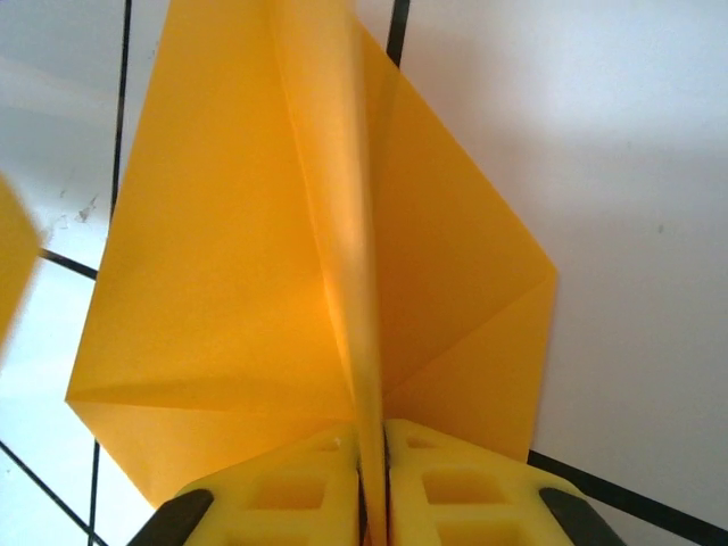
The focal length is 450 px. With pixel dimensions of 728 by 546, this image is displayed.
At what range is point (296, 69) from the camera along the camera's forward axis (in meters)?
0.10

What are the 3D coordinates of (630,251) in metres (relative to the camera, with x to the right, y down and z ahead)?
(0.043, -0.004, 0.072)

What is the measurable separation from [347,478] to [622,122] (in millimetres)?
71

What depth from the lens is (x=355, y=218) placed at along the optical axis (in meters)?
0.10

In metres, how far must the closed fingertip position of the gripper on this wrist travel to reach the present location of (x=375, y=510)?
0.02

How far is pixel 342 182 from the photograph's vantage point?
0.10 metres

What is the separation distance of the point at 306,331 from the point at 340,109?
0.05m

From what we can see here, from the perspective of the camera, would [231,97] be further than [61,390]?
No

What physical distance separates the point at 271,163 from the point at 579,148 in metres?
0.07

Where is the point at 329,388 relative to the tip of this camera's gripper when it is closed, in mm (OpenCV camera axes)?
(-10, -9, 12)

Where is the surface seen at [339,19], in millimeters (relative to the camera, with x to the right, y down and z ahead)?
(-5, -55, 96)

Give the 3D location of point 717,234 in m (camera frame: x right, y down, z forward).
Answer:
(0.053, -0.006, 0.066)

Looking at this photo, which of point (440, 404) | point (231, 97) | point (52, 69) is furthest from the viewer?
point (52, 69)

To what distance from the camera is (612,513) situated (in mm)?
76

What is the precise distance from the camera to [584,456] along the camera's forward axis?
7.8 centimetres

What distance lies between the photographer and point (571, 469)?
7.9 centimetres

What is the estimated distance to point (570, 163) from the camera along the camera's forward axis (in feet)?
0.25

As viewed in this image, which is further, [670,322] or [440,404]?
[440,404]

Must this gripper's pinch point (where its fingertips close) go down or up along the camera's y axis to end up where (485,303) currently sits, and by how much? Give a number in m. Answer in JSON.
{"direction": "up", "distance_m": 0.030}

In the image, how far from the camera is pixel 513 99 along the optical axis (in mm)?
80

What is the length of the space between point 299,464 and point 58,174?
160 mm

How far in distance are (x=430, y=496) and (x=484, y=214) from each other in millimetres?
50

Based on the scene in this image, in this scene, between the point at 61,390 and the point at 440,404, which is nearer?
the point at 440,404

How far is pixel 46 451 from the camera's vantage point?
7.44 inches

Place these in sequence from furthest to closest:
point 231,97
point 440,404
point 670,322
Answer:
point 231,97
point 440,404
point 670,322

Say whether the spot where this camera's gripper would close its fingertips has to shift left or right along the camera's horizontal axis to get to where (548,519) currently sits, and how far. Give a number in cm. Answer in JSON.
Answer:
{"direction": "right", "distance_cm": 2.1}

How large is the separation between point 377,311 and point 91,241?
0.394 feet
